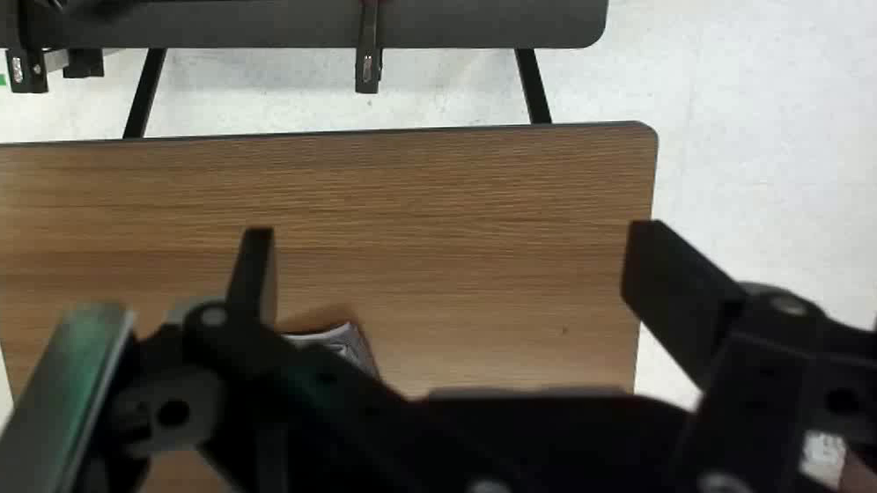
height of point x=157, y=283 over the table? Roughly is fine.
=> ~0 mm
